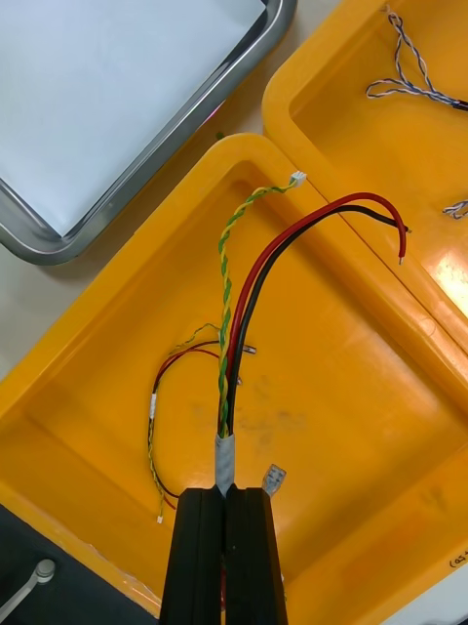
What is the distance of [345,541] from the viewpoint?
0.36 meters

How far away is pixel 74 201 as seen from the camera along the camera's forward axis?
284 millimetres

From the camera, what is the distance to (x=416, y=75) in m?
0.26

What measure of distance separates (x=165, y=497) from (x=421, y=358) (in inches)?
9.89

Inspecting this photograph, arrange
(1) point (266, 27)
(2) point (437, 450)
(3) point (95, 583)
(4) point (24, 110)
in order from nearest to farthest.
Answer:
(1) point (266, 27) → (4) point (24, 110) → (2) point (437, 450) → (3) point (95, 583)

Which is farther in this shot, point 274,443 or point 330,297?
point 274,443

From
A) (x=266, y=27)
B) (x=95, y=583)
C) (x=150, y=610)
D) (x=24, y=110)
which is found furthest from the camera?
(x=95, y=583)

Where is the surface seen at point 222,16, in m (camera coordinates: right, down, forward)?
(-0.002, -0.198, 0.254)

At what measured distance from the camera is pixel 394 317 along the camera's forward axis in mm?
251

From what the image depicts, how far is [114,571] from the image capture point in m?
0.29

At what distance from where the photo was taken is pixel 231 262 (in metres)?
0.30

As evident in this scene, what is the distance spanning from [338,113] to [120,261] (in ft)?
0.61

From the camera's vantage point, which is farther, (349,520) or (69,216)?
(349,520)

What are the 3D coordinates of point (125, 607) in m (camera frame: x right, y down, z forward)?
(-0.338, 0.996, 1.283)

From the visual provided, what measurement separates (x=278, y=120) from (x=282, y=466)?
27.6 cm

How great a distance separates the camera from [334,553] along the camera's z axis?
36.2 centimetres

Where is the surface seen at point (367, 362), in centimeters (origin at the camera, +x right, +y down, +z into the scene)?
(11.7, 4.2, 31.7)

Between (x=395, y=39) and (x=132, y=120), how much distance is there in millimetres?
189

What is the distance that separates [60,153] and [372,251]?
226 mm

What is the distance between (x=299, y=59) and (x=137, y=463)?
32.4 centimetres

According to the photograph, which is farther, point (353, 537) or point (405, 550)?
point (353, 537)

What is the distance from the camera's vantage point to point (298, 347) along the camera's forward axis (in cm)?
31.4

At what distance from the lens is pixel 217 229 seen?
11.46 inches
